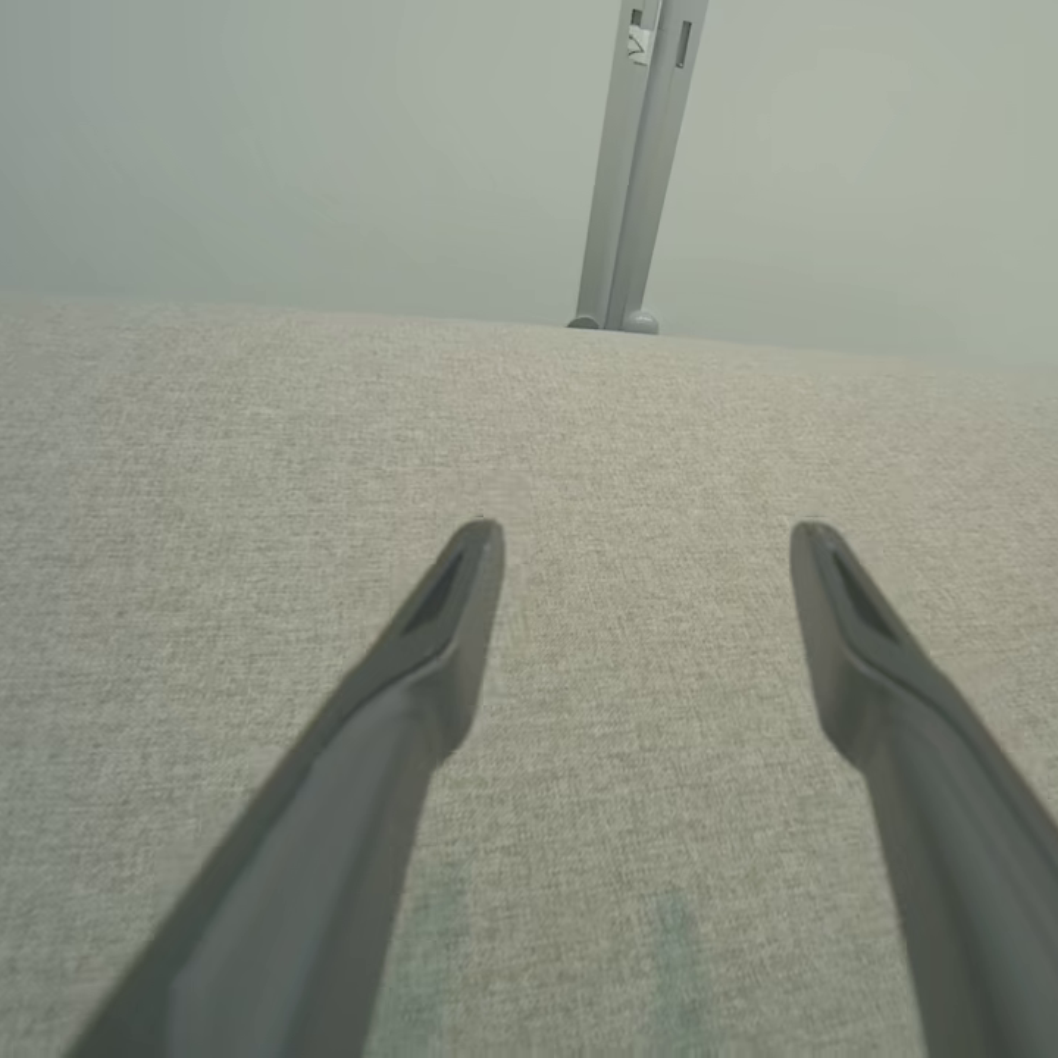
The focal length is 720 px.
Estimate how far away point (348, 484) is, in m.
0.232
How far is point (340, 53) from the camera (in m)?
0.536
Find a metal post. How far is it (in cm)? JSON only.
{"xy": [639, 160], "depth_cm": 65.1}
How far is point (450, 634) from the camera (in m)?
0.081
